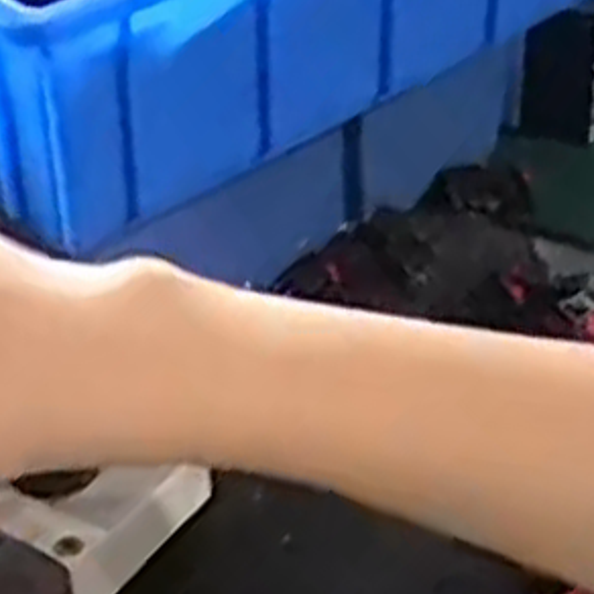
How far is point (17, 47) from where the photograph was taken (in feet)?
1.223

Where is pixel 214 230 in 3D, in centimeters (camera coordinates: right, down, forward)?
(-3.2, -2.6, 54.5)

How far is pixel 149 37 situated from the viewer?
39.9cm

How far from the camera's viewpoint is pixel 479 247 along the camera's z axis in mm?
586

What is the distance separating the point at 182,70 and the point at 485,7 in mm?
142

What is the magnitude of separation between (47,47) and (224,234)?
0.602 ft

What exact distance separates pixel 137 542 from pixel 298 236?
0.625 feet

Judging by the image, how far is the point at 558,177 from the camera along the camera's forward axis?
24.51 inches

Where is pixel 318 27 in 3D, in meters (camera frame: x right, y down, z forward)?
(0.007, -0.086, 0.447)

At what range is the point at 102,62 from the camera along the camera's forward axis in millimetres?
392

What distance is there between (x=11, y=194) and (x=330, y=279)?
0.542 feet

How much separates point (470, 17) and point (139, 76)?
0.151 metres

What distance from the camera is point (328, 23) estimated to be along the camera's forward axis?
1.476ft

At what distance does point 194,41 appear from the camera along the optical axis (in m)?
0.410

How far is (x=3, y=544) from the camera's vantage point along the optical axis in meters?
0.370

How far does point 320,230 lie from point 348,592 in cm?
18.1

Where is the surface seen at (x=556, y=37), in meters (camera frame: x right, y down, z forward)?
(0.112, -0.113, 0.609)

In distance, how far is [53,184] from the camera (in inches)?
15.97
